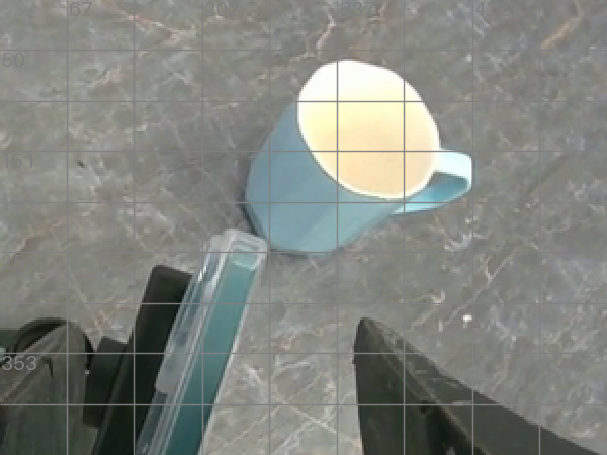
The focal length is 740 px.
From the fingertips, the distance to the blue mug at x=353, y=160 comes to 244 mm.
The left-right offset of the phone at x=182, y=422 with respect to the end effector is 8 mm to the left.
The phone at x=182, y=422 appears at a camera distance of 152 mm.
